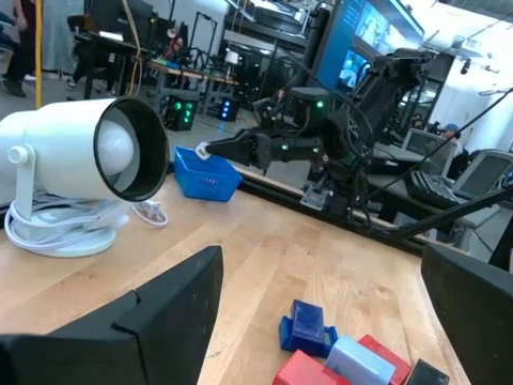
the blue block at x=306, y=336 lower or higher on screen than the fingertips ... lower
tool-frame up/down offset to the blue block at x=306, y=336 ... 187 mm down
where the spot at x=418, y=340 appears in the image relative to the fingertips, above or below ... below
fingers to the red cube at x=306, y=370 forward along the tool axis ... 130 mm
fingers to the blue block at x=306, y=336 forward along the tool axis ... 173 mm
